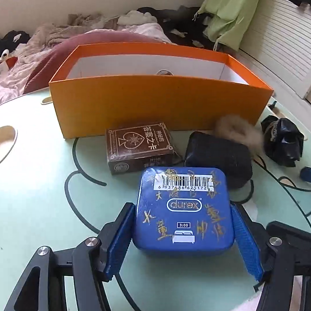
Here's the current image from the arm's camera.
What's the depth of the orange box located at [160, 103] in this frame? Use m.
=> About 0.163 m
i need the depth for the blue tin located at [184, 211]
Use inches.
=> About 4.2 in
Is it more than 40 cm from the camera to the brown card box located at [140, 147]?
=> Nope
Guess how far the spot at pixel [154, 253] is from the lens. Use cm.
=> About 10.0 cm
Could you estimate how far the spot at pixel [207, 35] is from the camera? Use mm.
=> About 927 mm
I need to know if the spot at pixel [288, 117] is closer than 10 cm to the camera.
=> Nope
